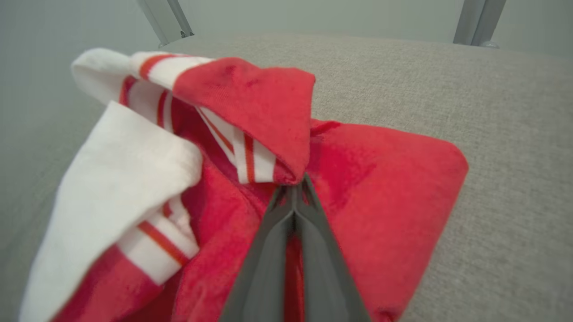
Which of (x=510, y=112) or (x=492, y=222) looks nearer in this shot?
(x=492, y=222)

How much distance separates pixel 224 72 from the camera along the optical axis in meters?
0.092

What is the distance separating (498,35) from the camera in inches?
16.47

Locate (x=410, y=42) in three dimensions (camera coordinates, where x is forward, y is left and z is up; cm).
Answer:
(24.4, -14.1, 13.3)

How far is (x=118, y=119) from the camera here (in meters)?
0.095

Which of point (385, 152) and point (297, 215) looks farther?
point (385, 152)

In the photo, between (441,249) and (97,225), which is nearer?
(97,225)

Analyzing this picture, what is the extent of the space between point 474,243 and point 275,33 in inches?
13.98

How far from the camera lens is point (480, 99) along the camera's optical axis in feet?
0.509

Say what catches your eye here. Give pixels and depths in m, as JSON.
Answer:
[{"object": "garment", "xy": [380, 188], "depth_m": 0.093}]

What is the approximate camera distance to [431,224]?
0.087 meters

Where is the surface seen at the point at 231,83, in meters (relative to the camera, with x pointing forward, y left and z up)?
(0.093, 0.022, 0.032)

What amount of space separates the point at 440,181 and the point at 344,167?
0.133 feet

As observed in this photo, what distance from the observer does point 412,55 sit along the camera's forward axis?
21.9 cm

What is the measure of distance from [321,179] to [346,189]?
1.4cm

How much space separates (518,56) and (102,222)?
325 mm

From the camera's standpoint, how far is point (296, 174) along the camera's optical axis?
3.52 inches

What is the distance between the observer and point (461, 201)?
109mm
